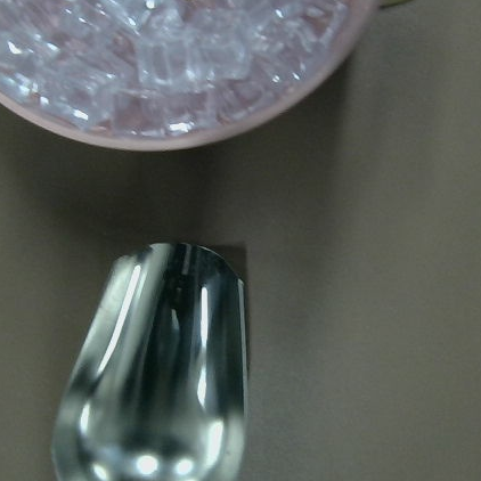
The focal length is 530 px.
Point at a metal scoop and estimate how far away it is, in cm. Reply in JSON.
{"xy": [153, 376], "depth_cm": 28.7}
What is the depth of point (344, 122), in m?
0.305
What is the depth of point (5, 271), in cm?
31.1
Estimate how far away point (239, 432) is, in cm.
29.5
